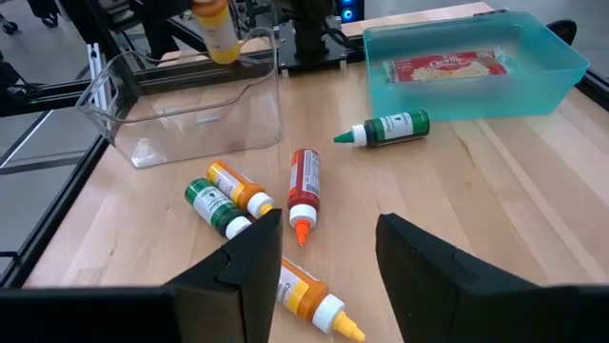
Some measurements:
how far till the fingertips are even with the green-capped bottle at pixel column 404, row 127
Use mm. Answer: 282 mm in the pointing direction.
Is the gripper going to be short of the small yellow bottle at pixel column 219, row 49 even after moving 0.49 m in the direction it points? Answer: no
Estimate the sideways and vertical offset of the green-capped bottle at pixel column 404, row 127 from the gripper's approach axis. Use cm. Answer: In the end effector's frame, pointing the fingers straight at the green-capped bottle at pixel column 404, row 127 calls for a shift of 11.4 cm to the right and 2.9 cm down.
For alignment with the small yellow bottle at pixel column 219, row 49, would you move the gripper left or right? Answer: Looks like left.
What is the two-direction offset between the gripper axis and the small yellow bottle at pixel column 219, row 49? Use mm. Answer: Move the gripper 96 mm to the left and 61 mm up.
